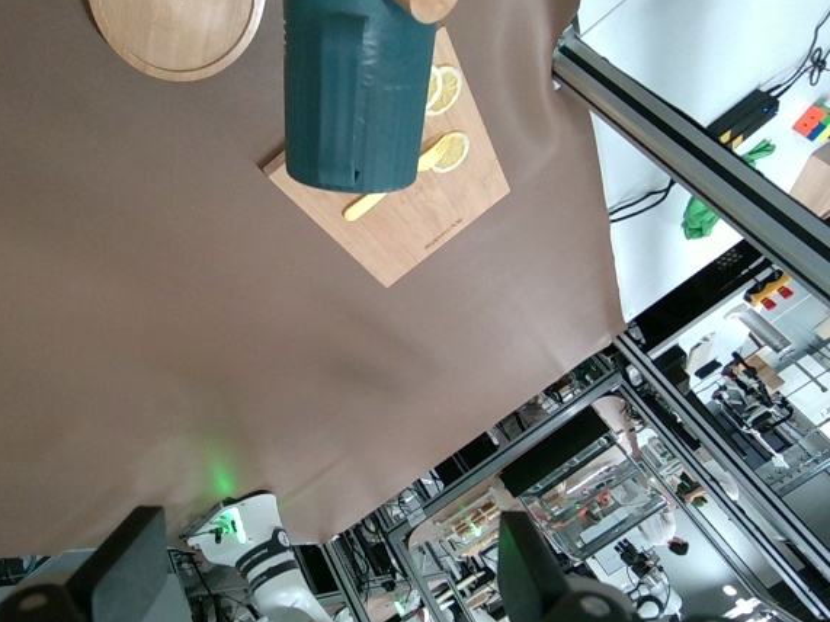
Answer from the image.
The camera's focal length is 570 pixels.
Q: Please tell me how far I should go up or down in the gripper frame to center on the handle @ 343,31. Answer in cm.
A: up: 18.3
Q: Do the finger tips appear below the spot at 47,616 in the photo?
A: no
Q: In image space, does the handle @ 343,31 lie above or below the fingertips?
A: above
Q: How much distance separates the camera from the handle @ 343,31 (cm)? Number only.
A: 24.3
